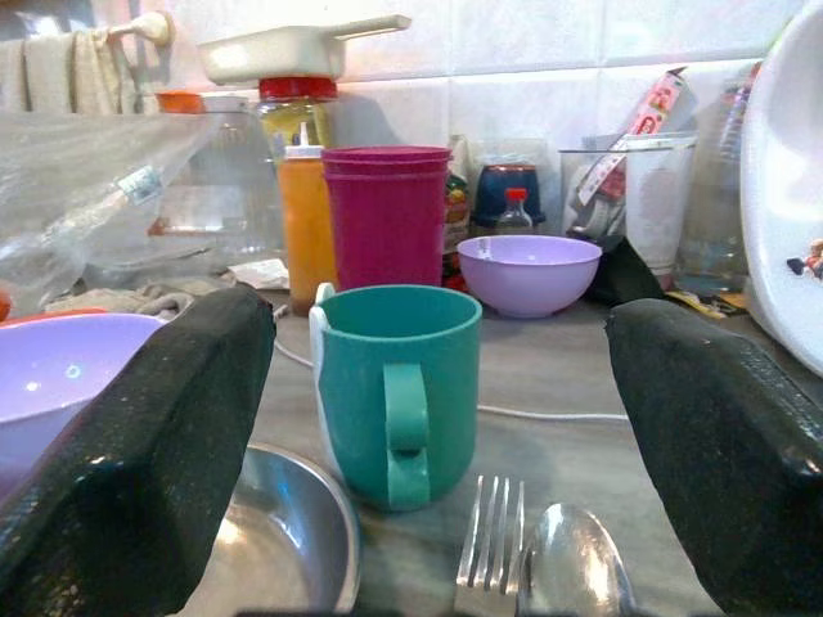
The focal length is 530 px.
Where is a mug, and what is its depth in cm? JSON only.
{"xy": [395, 347], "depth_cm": 20.5}
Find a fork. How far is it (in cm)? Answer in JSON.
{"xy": [481, 597], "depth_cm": 19.3}
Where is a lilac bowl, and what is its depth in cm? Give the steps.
Location: (527, 277)
Opposite edges: (464, 277), (593, 277)
Size in the image = 593 - 464 = 129 px
Actual size ≈ 11.9 cm
Depth = focal length · actual size / size in the image = 530 · 11.9 / 129 = 48.9 cm
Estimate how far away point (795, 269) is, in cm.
34.6
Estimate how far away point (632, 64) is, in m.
0.579
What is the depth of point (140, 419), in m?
0.059
